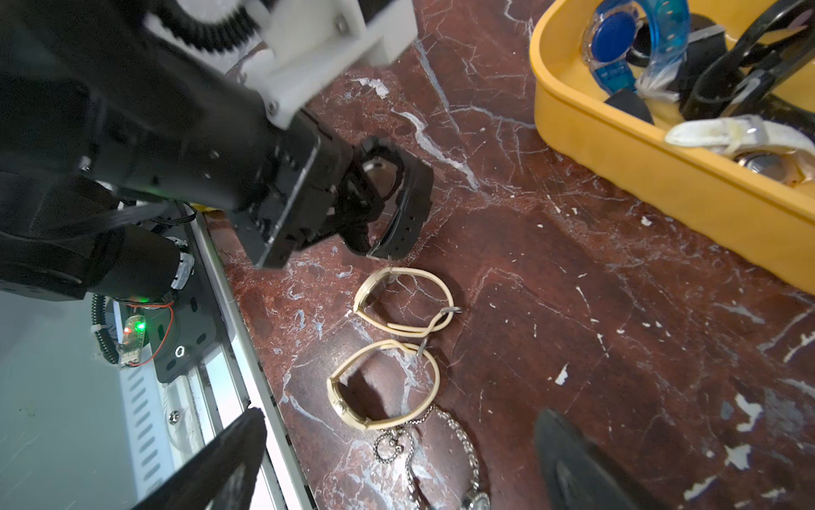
In a horizontally mirrored copy of this shot, the blue watch at pixel 618,38 sits on which side of the black watch at pixel 402,209, right or left? Answer: left
If a cover slid in from the right edge of the image, would the blue watch at pixel 618,38 be hidden before or after the black watch at pixel 402,209? Answer: before
